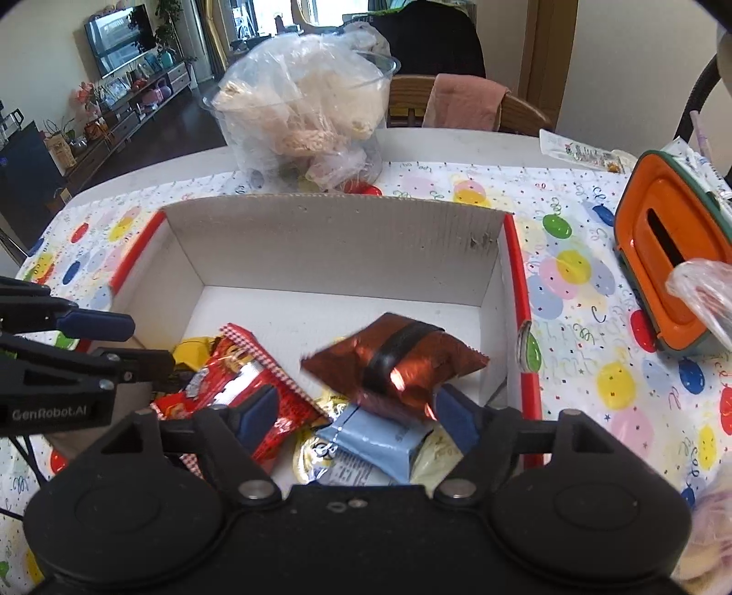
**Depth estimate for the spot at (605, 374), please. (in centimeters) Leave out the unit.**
23.5

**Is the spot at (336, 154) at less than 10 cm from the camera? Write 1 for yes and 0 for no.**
0

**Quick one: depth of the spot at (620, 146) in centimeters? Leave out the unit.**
57.8

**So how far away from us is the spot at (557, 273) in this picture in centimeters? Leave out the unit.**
30.6

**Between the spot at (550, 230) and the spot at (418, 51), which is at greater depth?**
spot at (418, 51)

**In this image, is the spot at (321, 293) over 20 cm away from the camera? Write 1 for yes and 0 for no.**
1

